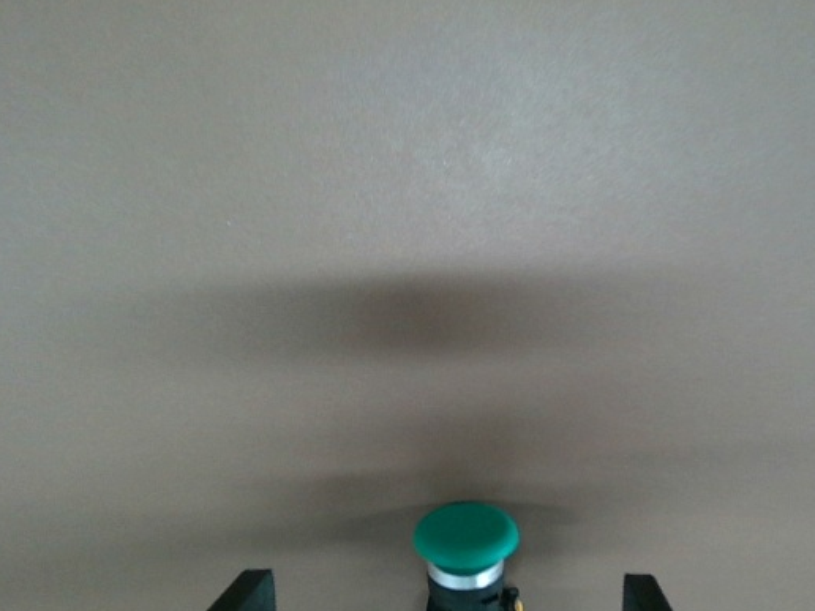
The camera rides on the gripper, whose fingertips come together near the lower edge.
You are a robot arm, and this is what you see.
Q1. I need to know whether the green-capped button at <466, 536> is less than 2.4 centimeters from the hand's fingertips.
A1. No

